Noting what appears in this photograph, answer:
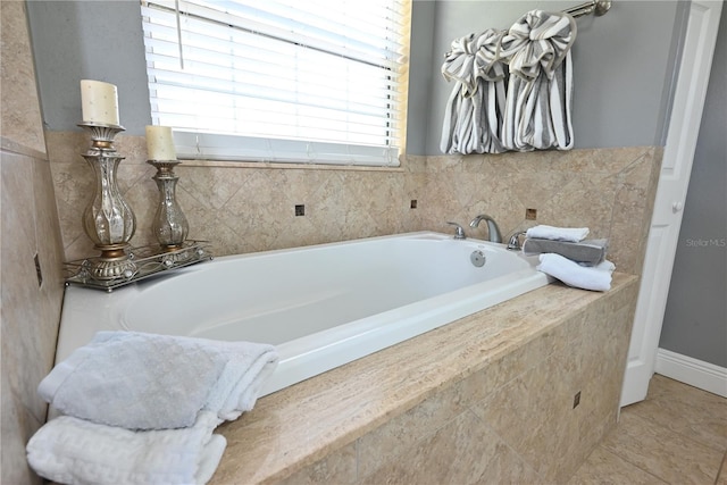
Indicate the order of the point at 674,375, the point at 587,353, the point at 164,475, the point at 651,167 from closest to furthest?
the point at 164,475 → the point at 587,353 → the point at 651,167 → the point at 674,375

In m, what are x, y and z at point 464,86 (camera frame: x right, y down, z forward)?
(0.55, -0.85, 1.82)

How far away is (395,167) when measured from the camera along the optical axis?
2123 millimetres

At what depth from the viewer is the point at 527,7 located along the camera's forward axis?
164cm

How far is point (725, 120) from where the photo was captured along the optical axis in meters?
1.61

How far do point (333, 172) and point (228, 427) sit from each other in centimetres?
145

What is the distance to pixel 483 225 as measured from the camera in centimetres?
198

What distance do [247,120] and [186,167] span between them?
357 mm

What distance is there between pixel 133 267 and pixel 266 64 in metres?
1.07

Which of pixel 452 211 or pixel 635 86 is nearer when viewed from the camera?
pixel 635 86

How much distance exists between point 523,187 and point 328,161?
1.04 metres

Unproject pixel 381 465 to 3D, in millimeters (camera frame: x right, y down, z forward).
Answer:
(31, 394, 589)

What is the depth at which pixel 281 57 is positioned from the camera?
1.59 meters

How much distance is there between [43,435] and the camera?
0.42 meters

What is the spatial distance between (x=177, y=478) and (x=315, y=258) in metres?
1.23

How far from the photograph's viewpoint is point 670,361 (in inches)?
73.0

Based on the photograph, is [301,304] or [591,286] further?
[301,304]

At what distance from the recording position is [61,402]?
0.46 metres

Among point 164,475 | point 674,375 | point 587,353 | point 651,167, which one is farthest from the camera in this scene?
point 674,375

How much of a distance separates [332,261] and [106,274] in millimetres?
910

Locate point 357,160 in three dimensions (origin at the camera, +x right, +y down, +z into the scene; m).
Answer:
(-0.04, -0.47, 1.92)

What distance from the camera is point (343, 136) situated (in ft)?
6.23

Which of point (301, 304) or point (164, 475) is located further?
point (301, 304)
